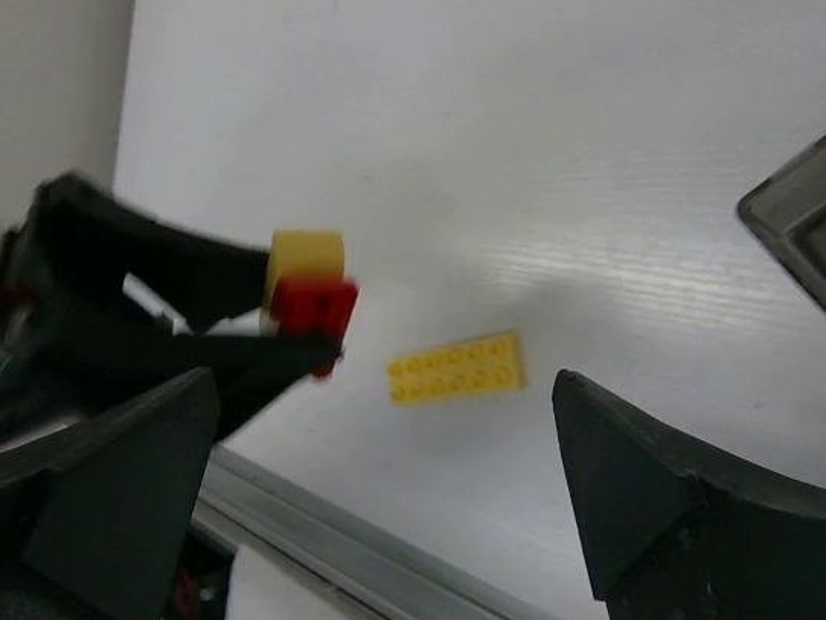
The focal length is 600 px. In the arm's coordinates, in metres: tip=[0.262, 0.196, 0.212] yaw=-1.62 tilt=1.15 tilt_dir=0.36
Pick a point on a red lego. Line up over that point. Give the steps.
Red lego: at (310, 305)
Spot straight below the gripper: (658, 384)
Gap right in the picture ≈ -0.098 m
Gap up in the picture ≈ 0.033 m
Picture right, in the arm's axes = (cos(yaw), sin(yaw)) = (cos(-1.62), sin(-1.62)) = (-0.049, -0.999)
Picture up, in the arm's axes = (-sin(yaw), cos(yaw)) = (0.999, -0.049)
Move = gap right × picture right + gap up × picture up = -0.098 × (-0.049, -0.999) + 0.033 × (0.999, -0.049) = (0.038, 0.096) m
Goal = tip + move = (0.262, 0.196) + (0.038, 0.096) = (0.300, 0.292) m
Length of the move = √(0.038² + 0.096²) = 0.103 m
Lined up already (within 0.02 m)? 0.103 ≥ 0.02, so no
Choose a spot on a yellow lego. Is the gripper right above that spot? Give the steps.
Yellow lego: at (476, 366)
Spot straight below the gripper: (658, 384)
Gap right in the picture ≈ -0.101 m
Gap up in the picture ≈ 0.010 m
Picture right, in the arm's axes = (cos(yaw), sin(yaw)) = (cos(-1.62), sin(-1.62)) = (-0.049, -0.999)
Picture up, in the arm's axes = (-sin(yaw), cos(yaw)) = (0.999, -0.049)
Move = gap right × picture right + gap up × picture up = -0.101 × (-0.049, -0.999) + 0.010 × (0.999, -0.049) = (0.015, 0.100) m
Goal = tip + move = (0.262, 0.196) + (0.015, 0.100) = (0.277, 0.296) m
Length of the move = √(0.015² + 0.100²) = 0.101 m
Lined up (within 0.02 m)? 0.101 ≥ 0.02, so no
